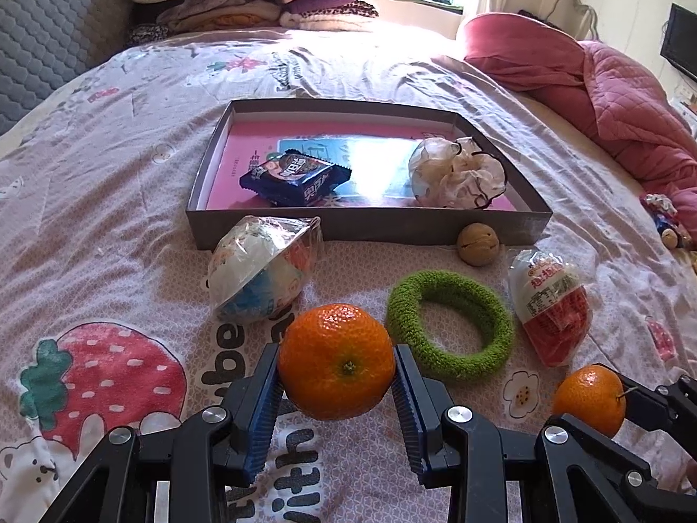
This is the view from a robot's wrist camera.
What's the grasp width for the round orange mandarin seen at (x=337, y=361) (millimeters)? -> Just about 37 mm.
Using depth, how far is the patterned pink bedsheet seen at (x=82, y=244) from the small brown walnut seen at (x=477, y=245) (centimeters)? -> It comes to 30.6 cm.
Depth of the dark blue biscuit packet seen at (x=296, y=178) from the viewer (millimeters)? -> 235 mm or so.
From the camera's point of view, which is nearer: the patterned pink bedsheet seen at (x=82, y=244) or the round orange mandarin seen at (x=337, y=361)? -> Should be the round orange mandarin.
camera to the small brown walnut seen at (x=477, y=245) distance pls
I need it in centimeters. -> Somewhere near 22.1 cm.
